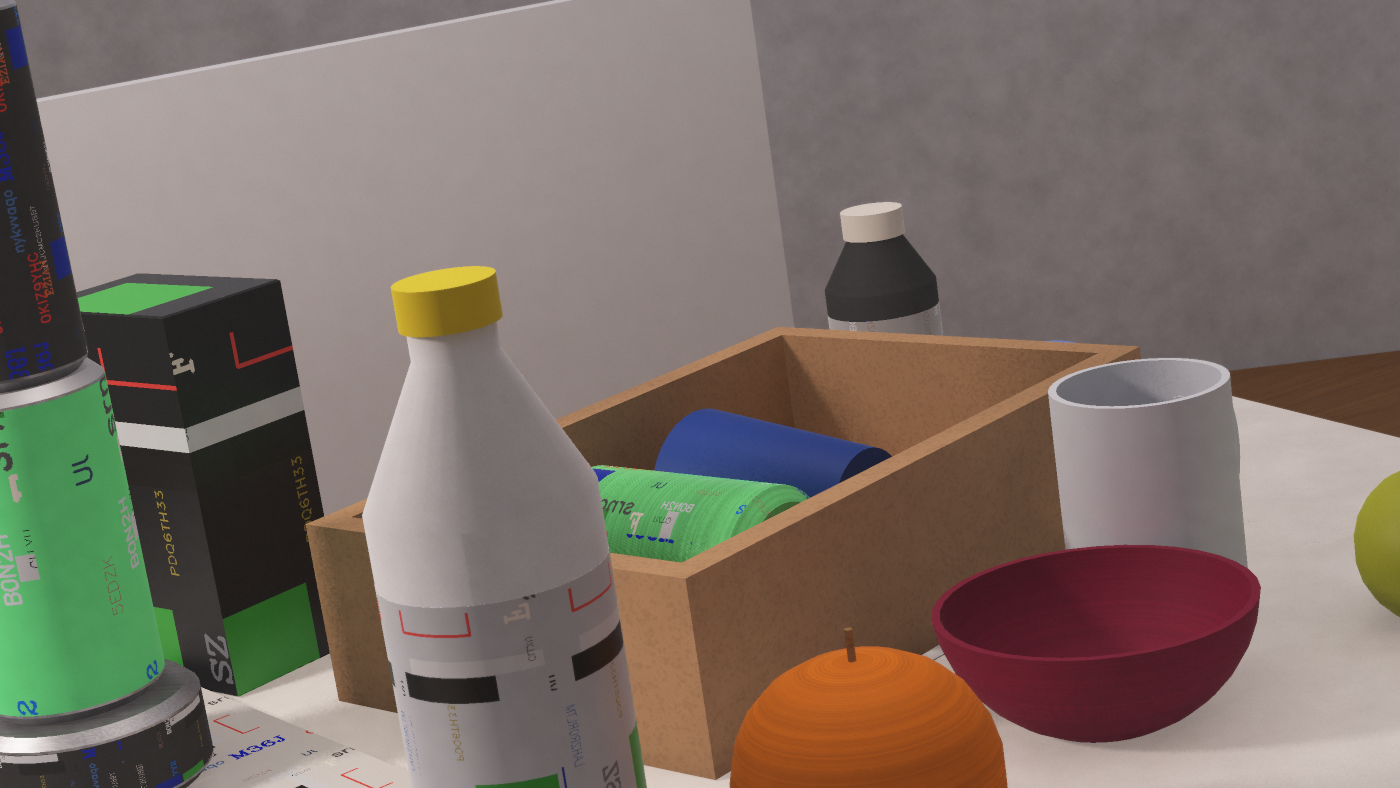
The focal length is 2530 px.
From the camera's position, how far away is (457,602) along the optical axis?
706 millimetres

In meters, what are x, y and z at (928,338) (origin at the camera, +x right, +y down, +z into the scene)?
(0.104, -0.025, 1.148)

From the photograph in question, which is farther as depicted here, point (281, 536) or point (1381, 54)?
point (1381, 54)

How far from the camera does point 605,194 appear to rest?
5.272ft

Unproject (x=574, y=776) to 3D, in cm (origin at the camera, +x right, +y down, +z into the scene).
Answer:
(-3.6, 10.9, 72.3)

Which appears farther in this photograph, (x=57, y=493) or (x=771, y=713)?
(x=57, y=493)

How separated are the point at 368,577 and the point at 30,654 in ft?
0.457

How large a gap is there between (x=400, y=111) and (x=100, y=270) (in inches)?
8.08

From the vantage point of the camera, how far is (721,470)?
105.8cm

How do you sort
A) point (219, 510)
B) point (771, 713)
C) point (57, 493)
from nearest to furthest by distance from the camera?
point (771, 713) → point (57, 493) → point (219, 510)

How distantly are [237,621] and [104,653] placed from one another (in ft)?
0.434

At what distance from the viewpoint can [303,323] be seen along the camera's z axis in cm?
152.8

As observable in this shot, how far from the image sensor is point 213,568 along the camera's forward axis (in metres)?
1.024

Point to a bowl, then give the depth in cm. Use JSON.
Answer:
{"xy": [1099, 621], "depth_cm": 93.2}

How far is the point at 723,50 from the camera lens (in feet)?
5.345

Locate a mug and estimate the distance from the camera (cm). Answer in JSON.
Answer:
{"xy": [1149, 456], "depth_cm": 92.4}

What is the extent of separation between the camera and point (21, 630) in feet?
2.936

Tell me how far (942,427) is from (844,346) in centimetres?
6.2

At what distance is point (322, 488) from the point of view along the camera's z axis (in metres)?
1.550
